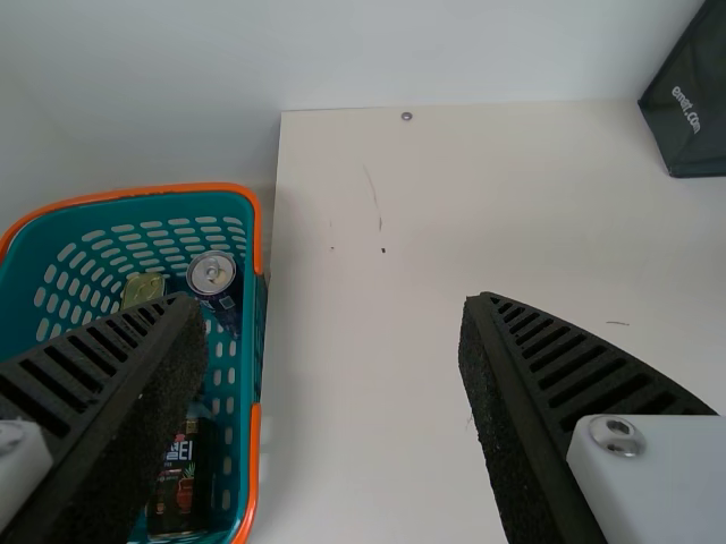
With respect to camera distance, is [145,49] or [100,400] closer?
[100,400]

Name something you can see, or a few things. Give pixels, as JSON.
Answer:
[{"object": "basket", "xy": [259, 353]}]

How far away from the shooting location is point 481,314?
0.11m

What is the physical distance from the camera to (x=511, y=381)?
8.7 cm

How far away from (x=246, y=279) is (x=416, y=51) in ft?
1.11

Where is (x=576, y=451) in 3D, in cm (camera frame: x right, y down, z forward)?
(3.2, 2.8, 6.7)

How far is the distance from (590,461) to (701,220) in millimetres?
577

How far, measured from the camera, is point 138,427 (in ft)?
0.27

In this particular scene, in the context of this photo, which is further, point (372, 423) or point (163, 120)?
point (163, 120)

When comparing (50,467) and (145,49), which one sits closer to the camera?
(50,467)

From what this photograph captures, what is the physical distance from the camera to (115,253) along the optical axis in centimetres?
55.6

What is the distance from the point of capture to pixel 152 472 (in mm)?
89

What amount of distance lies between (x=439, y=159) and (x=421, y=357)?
25.5cm

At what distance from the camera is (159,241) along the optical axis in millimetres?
556

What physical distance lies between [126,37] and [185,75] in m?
0.07

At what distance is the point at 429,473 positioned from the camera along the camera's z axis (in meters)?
0.40

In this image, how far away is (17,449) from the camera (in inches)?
2.44

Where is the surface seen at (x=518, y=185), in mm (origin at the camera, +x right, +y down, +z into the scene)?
(189, -97, 536)
